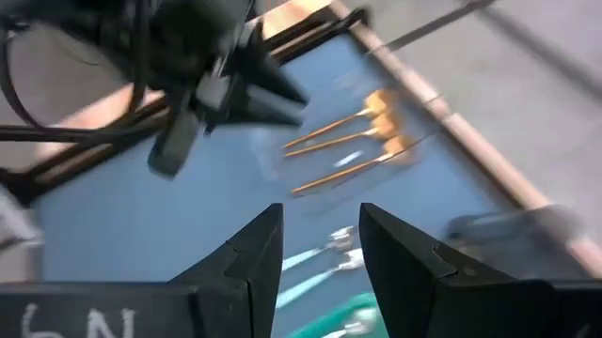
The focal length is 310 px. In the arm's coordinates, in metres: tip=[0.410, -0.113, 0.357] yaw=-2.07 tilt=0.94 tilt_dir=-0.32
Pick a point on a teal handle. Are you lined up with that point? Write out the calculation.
Teal handle: at (306, 285)
Spot straight below the gripper: (371, 319)
Offset right in the picture ≈ -0.085 m
Offset up in the picture ≈ 0.045 m
Picture right, in the arm's axes = (cos(yaw), sin(yaw)) = (cos(-2.07), sin(-2.07)) = (-0.479, -0.878)
Picture up, in the arm's axes = (-sin(yaw), cos(yaw)) = (0.878, -0.479)
Move = offset right * picture right + offset up * picture up = -0.085 * (-0.479, -0.878) + 0.045 * (0.878, -0.479) = (0.080, 0.053) m
Goal = tip + move = (0.410, -0.113) + (0.080, 0.053) = (0.490, -0.060) m
Distance to move = sqrt(0.080^2 + 0.053^2) = 0.096 m
Lined up (within 0.02 m)? 0.096 >= 0.02, so no
